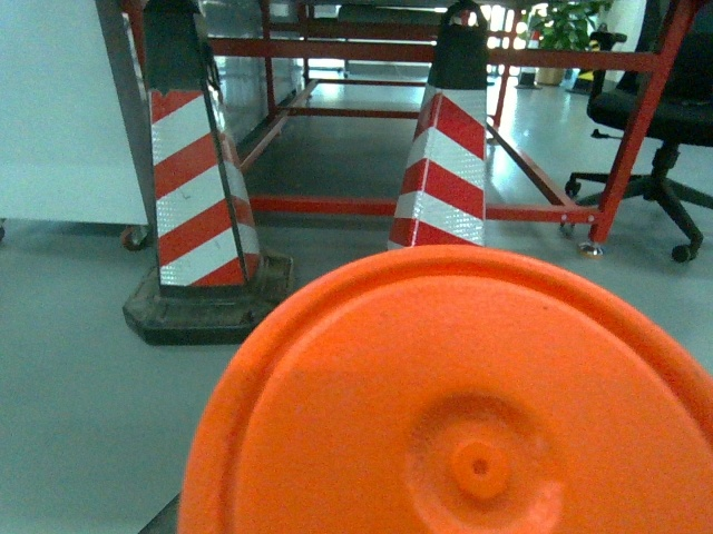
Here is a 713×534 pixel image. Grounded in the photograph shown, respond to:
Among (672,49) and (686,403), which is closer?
(686,403)

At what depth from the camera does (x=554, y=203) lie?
1484 mm

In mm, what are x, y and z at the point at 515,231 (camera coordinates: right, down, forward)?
(521, -158, 1558)

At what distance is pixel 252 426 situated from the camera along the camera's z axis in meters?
0.076

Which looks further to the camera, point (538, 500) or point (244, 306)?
point (244, 306)

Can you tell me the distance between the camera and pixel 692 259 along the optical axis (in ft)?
4.661

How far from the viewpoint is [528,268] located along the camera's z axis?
0.078m

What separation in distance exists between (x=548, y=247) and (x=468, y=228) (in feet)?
1.916

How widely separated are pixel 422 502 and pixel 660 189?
5.893 ft

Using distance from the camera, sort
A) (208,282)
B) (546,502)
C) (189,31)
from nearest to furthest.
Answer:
1. (546,502)
2. (189,31)
3. (208,282)

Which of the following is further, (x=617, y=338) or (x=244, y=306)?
(x=244, y=306)

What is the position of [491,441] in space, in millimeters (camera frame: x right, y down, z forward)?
(21, 27, 73)

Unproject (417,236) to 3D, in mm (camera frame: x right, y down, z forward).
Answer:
(116, -91, 996)

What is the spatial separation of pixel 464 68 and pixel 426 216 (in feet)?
0.985

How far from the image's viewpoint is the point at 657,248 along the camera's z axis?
1489mm

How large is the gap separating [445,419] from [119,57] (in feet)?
4.302

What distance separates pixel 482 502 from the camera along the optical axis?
2.74 inches

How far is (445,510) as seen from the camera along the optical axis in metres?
0.070

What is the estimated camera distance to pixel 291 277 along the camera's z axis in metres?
1.134

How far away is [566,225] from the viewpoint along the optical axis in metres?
1.622

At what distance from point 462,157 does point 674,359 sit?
3.008 feet

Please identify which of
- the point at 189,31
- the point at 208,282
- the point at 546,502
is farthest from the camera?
the point at 208,282

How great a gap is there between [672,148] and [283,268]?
4.241 ft
